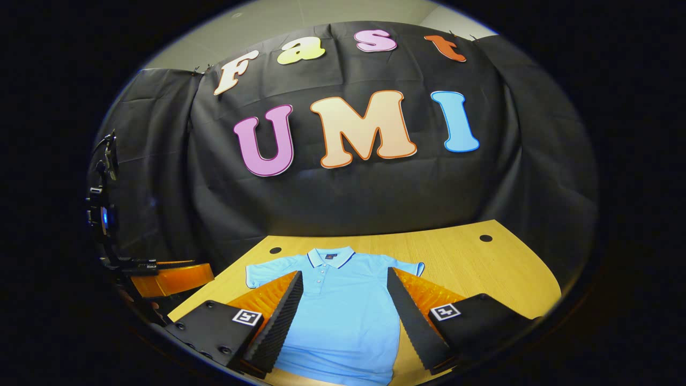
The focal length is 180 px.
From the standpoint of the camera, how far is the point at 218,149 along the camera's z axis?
629 mm

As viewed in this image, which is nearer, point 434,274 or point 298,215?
point 434,274

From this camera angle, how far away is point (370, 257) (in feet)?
1.769

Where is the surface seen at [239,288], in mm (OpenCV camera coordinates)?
(-320, 315, 384)

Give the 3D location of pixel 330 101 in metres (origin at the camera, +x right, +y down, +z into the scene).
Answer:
(-0.050, -0.420, 0.563)

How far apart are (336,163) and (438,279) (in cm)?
54.4

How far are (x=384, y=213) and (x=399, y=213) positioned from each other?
59 millimetres

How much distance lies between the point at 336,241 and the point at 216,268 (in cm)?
83.0

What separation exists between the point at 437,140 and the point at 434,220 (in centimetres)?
37.2

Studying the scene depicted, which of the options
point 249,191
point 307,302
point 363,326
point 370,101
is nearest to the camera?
point 363,326

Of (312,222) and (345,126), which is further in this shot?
(312,222)

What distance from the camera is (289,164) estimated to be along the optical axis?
0.635m

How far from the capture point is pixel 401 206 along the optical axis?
64.7 cm

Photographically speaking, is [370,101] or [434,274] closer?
[434,274]

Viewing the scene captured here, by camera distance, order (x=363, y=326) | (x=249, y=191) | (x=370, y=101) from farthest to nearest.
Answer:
(x=249, y=191)
(x=370, y=101)
(x=363, y=326)

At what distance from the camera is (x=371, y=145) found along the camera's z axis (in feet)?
1.963

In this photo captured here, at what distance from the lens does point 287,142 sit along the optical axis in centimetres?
60.5

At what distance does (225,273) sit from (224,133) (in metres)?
0.682

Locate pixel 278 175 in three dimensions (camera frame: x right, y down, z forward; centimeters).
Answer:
(-26.6, -10.2, 66.3)

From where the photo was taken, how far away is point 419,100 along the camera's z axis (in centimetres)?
52.7

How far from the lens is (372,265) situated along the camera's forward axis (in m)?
0.495

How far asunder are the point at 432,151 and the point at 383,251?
457 millimetres

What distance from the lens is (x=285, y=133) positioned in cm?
59.5
